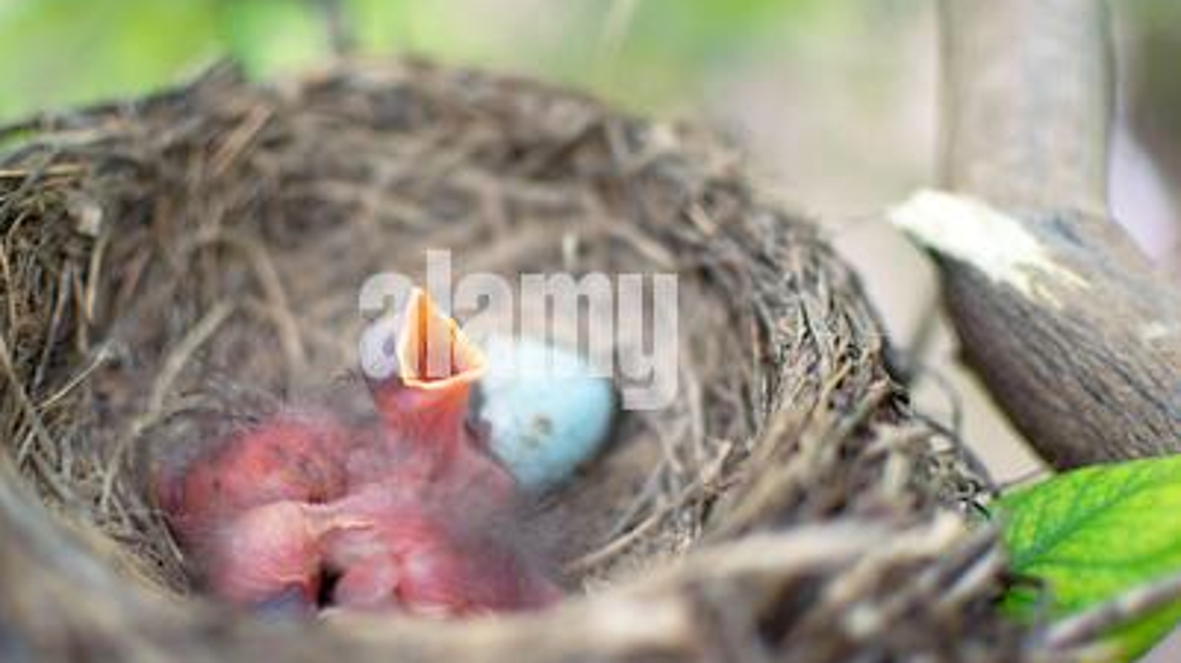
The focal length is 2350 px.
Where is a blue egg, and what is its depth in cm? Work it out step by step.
Pixel: (543, 411)
Opposite edges: (505, 337), (572, 472)
Apparent span = sqrt((572 - 505)**2 + (472 - 337)**2) = 151 px
Physical span ~ 2.3 cm
Depth = focal length * physical span / apparent span = 2350 * 2.3 / 151 = 35.8 cm
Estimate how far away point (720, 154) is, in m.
0.368
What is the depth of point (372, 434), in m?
0.354
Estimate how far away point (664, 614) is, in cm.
25.1
